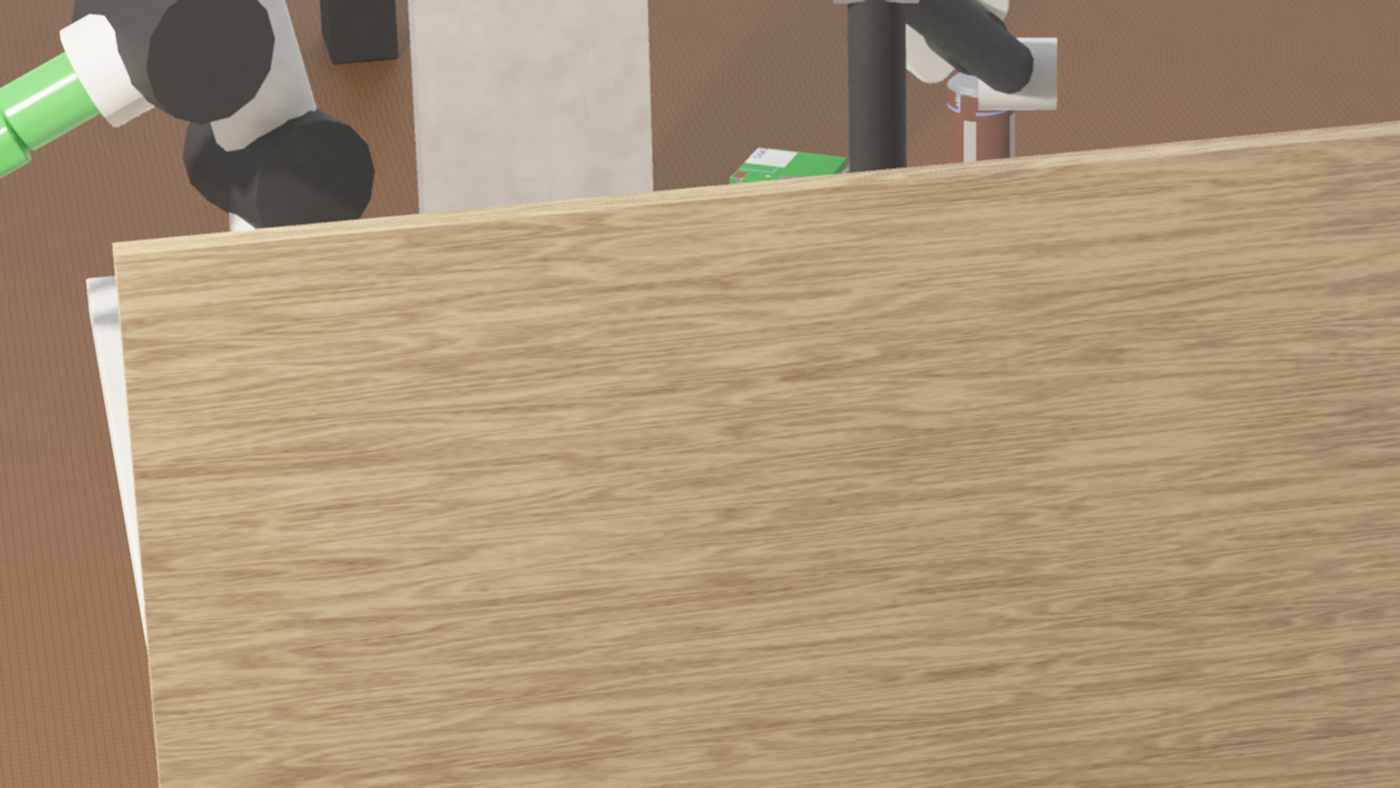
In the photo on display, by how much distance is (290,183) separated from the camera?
3.337m

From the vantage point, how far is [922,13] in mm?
2984

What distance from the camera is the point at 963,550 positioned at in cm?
276.1

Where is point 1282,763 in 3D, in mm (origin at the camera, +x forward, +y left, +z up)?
(2873, -380, -241)

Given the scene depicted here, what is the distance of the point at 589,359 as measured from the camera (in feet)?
8.717

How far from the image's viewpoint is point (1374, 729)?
2875 millimetres

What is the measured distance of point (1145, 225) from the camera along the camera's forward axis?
269.2 centimetres

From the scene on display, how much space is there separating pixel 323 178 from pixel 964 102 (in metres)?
0.511

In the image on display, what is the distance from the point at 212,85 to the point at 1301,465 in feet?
2.825

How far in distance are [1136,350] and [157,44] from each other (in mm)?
793

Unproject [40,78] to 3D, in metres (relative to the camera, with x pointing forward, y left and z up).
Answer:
(3.175, 0.475, 0.227)

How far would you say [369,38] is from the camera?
654.3 cm

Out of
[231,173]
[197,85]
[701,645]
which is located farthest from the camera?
[231,173]

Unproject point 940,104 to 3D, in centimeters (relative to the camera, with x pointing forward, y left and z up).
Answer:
(635.0, -34.6, 41.7)

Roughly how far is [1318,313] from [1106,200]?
0.165 metres

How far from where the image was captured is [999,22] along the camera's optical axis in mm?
3242

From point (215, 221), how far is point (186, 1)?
2.909 m

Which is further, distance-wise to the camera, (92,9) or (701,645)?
(92,9)

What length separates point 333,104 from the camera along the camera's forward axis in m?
6.405

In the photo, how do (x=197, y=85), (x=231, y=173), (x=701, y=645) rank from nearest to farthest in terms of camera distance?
(x=701, y=645) → (x=197, y=85) → (x=231, y=173)

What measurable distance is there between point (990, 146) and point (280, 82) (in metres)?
0.569

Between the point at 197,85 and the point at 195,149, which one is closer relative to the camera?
the point at 197,85
